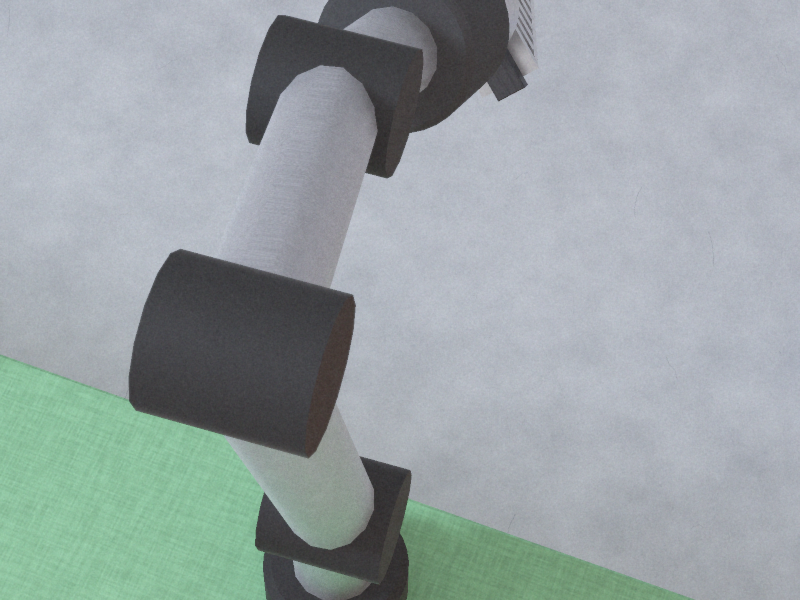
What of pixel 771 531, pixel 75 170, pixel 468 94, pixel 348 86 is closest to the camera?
pixel 348 86

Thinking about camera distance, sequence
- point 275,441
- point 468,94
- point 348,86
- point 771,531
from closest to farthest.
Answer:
point 275,441 → point 348,86 → point 468,94 → point 771,531

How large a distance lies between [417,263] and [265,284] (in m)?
1.256

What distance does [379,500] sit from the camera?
0.934 meters

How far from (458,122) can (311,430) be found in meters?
1.347

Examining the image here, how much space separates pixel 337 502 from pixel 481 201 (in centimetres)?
111.5

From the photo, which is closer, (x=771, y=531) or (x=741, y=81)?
(x=771, y=531)

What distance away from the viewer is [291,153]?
2.466 ft

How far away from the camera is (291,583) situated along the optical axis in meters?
1.004

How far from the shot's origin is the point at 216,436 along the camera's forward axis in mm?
1080

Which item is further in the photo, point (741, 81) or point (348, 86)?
point (741, 81)

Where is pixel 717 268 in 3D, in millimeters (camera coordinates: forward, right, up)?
(1913, 281, 28)

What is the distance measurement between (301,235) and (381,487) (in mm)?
256

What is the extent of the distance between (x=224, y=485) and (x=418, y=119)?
9.70 inches

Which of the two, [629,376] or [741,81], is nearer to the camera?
[629,376]

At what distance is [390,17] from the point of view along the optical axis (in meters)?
0.885

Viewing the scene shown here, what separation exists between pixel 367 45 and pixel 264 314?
8.21 inches

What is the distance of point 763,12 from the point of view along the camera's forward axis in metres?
2.054

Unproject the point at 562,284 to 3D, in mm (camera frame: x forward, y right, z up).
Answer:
(1903, 143, 14)

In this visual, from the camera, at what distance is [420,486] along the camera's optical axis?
1.805 m

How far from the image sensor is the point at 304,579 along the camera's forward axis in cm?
99.2

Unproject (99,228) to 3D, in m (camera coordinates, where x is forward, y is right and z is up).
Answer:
(1.926, -0.268, 0.064)

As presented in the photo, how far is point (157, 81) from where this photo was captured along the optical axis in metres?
2.005
